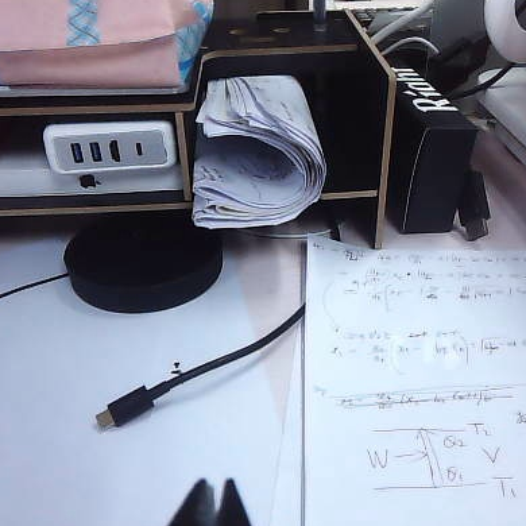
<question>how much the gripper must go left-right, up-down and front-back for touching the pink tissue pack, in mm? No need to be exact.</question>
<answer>left by 99 mm, then up by 18 mm, then forward by 292 mm</answer>
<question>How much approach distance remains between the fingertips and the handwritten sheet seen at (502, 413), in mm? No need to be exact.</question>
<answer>150 mm</answer>
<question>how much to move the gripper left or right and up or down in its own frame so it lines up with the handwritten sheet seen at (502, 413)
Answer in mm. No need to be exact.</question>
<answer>right by 113 mm, then down by 139 mm</answer>
